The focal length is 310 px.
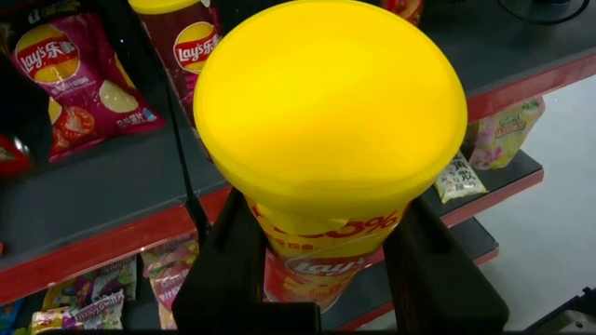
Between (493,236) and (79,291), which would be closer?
(79,291)

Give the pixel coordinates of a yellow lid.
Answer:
(325, 111)

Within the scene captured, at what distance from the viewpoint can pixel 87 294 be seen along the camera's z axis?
28.18 inches

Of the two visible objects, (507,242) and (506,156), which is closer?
(506,156)

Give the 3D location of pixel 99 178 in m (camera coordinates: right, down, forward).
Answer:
(-0.269, 0.013, 0.404)

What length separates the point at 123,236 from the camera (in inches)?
13.67

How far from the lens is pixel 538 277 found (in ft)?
3.801

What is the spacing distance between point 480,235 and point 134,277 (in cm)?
119.3

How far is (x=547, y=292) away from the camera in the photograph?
1.124 meters

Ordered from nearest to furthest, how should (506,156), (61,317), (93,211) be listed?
(93,211) → (61,317) → (506,156)

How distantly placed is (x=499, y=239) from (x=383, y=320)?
0.611 metres

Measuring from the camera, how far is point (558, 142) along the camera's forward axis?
151.6cm

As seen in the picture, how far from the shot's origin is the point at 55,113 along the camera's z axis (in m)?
0.422

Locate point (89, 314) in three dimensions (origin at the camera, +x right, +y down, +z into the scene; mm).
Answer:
(-459, 323, 656)

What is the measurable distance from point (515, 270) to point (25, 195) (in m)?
1.490

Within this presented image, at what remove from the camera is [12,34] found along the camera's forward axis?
39.8 centimetres

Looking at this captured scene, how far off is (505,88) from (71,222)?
609mm

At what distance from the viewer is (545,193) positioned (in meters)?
1.362
